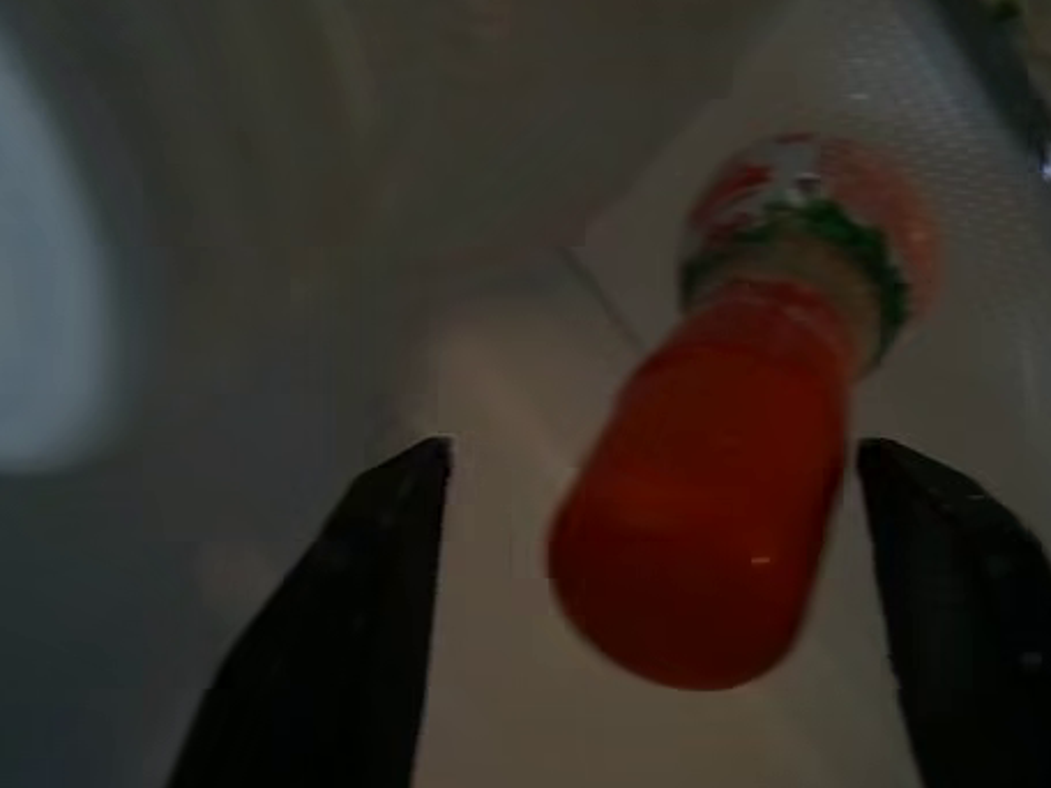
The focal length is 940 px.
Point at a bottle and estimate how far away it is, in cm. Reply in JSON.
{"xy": [690, 524], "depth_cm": 8.8}
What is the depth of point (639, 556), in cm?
9.0
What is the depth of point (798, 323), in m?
0.117
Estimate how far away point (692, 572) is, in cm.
8.9
